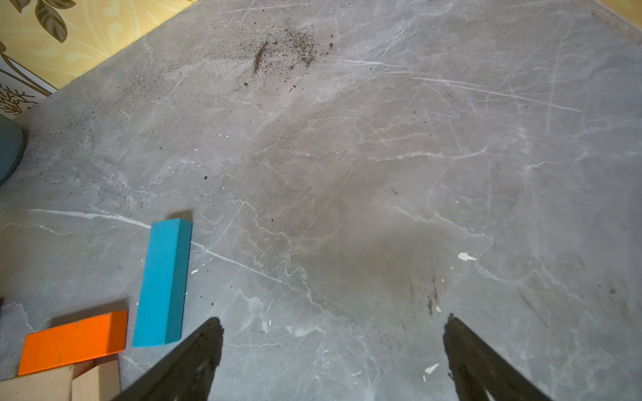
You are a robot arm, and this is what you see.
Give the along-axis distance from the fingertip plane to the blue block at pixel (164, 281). Something like 71 millimeters.
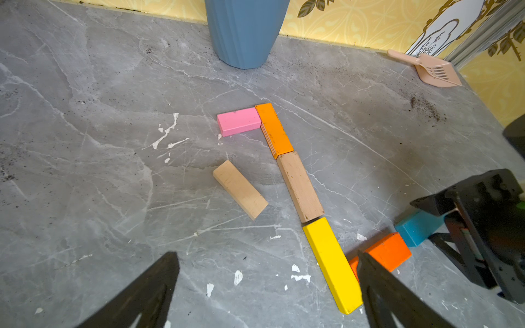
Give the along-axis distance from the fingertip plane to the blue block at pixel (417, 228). Something like 121 millimeters.
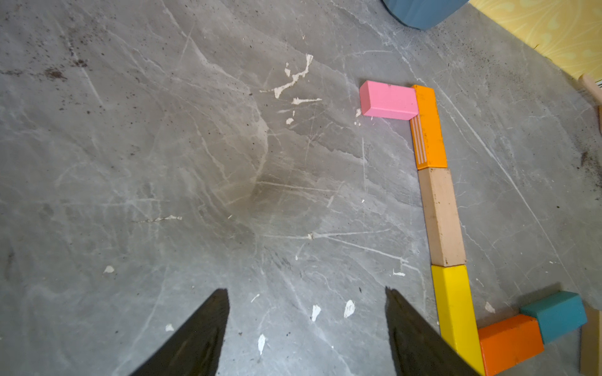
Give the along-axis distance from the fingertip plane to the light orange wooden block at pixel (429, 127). Something like 160 millimeters.
